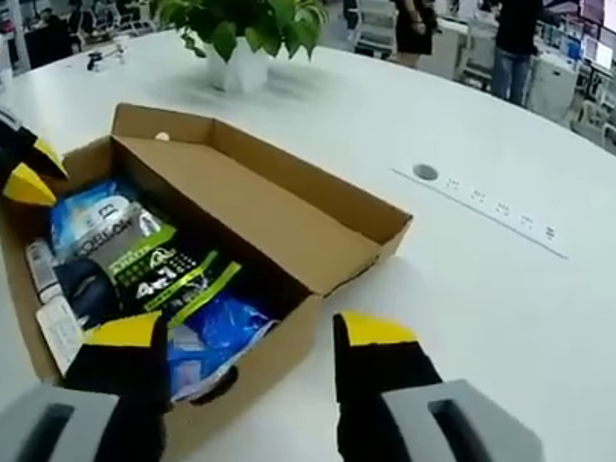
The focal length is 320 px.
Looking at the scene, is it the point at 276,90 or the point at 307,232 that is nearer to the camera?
the point at 307,232

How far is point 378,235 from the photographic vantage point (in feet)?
1.036

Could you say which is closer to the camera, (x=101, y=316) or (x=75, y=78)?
(x=101, y=316)

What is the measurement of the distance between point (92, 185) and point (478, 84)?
3.142 metres

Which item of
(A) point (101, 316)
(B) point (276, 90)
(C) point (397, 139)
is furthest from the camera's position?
(B) point (276, 90)

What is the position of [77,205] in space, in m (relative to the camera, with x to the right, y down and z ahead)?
(-0.251, -0.020, 0.286)

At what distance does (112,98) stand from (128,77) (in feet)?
0.593

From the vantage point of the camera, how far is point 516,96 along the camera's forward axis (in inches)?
80.97

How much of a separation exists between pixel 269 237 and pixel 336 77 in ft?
2.227

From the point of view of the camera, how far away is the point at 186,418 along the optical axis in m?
0.135

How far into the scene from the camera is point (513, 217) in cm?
38.1

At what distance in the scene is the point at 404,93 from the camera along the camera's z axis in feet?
2.292

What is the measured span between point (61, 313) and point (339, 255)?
209 millimetres

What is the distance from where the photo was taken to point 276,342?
0.167 meters

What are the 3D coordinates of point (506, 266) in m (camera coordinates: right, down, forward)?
(0.230, 0.049, 0.317)

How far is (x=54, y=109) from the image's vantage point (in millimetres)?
577

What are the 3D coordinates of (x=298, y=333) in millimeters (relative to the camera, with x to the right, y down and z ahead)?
(-4, 62, 190)

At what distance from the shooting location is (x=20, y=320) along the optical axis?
5.23 inches

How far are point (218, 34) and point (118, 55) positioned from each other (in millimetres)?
771

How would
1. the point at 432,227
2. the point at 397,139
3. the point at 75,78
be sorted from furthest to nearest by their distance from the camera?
the point at 75,78 → the point at 397,139 → the point at 432,227

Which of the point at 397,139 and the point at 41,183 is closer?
the point at 41,183

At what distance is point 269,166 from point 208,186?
119mm

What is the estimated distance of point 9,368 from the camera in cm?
17.1
